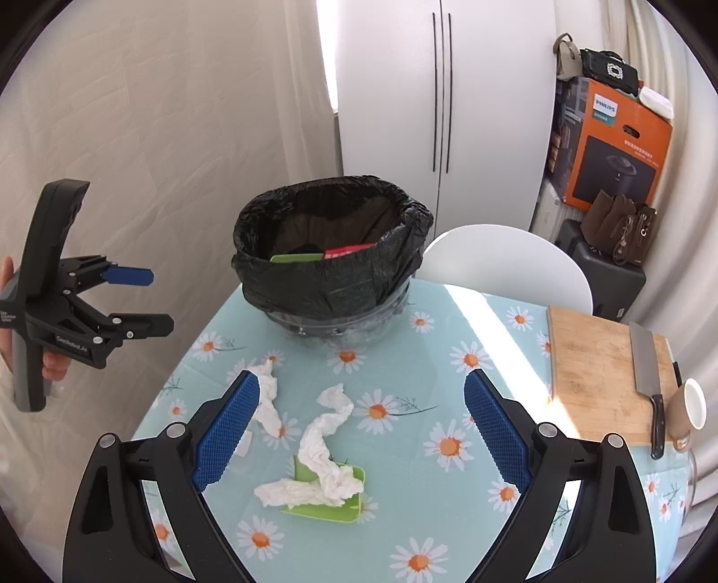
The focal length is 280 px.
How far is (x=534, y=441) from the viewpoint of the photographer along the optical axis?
0.064m

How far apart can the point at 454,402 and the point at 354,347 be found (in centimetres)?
16.3

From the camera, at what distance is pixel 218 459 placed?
2.77 inches

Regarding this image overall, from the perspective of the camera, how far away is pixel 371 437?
313 mm

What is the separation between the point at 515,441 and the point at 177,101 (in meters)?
0.769

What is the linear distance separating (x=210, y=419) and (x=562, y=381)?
0.429 metres

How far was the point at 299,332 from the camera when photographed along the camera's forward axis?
0.369 meters

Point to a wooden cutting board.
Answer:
(601, 372)

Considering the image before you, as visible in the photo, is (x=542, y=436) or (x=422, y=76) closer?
(x=542, y=436)

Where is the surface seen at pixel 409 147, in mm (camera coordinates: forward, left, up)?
(1140, -240, 703)

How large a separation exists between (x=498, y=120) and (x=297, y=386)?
1.235 meters

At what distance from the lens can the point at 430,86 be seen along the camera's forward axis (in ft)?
2.926

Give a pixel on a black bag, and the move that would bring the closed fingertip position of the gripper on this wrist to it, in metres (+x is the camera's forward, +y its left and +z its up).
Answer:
(330, 283), offset (0.144, 0.028, 0.051)

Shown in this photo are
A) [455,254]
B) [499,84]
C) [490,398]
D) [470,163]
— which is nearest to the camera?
[490,398]

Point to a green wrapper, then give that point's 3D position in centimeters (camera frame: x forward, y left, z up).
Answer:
(350, 509), at (22.4, 0.8, -21.9)

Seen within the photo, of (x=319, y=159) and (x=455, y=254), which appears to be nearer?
(x=455, y=254)

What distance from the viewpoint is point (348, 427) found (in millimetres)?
324

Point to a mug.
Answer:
(687, 411)

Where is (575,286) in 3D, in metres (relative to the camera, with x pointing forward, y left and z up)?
(0.421, -0.430, 0.022)

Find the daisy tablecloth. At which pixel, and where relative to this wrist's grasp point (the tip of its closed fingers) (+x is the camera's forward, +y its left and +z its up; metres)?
(426,502), offset (0.117, -0.078, -0.199)

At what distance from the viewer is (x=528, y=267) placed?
0.474 m

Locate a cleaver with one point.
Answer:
[646,377]

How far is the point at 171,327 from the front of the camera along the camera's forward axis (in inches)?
6.94
